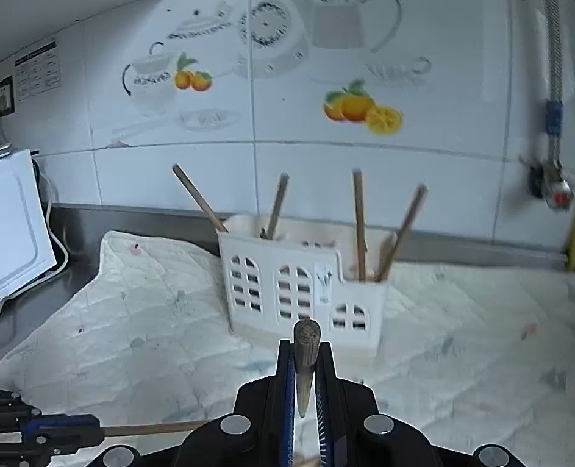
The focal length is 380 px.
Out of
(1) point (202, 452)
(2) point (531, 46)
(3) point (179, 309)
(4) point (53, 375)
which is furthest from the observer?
(3) point (179, 309)

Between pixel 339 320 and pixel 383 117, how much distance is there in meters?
0.250

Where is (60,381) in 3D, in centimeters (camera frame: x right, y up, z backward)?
(-28.1, -17.6, -37.4)

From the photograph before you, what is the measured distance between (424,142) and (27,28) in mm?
650

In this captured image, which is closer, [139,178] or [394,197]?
[394,197]

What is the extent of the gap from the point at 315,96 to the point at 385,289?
10.07 inches

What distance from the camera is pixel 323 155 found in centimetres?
48.4

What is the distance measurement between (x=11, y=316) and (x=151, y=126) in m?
0.414

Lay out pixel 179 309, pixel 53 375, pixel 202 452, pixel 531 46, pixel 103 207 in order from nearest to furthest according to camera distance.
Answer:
1. pixel 202 452
2. pixel 531 46
3. pixel 53 375
4. pixel 179 309
5. pixel 103 207

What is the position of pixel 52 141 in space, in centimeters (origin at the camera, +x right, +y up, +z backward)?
(-48.1, 19.6, -64.4)

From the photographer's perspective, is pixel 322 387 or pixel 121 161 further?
pixel 121 161

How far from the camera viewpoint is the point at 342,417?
8.1 centimetres

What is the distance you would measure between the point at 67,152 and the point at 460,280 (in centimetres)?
71.8

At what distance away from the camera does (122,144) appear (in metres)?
0.586

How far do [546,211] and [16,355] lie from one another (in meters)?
0.746

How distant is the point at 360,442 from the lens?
7.2 centimetres

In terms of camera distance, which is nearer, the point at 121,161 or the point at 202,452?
the point at 202,452

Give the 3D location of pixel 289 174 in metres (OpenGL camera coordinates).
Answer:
(0.003, 0.081, -0.510)

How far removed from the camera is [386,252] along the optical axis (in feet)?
1.297

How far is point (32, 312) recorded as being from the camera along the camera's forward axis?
53.5 cm

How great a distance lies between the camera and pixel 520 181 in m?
0.404

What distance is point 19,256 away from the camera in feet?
1.853

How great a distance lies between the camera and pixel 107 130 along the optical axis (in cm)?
58.5
